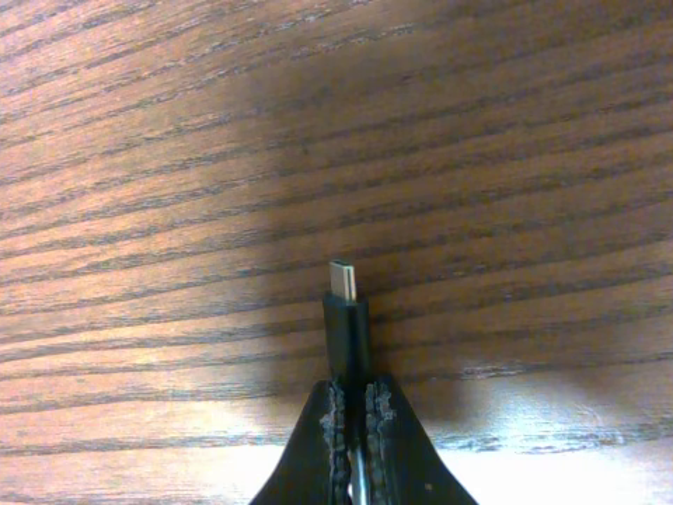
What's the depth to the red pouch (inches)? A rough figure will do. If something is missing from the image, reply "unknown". unknown
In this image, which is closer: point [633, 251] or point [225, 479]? point [633, 251]
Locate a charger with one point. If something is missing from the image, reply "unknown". [347, 321]
